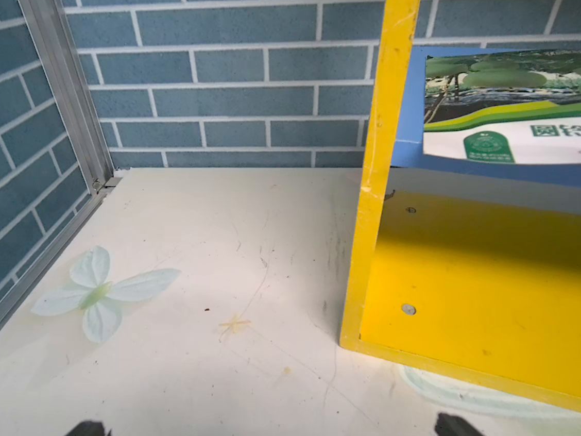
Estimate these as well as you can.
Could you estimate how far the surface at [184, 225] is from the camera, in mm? 358mm
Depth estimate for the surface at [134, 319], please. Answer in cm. 26.1cm
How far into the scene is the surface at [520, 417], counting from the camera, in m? 0.208m
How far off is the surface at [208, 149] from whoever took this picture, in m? 0.490m
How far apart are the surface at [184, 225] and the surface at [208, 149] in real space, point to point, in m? 0.165m
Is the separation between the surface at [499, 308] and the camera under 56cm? Yes
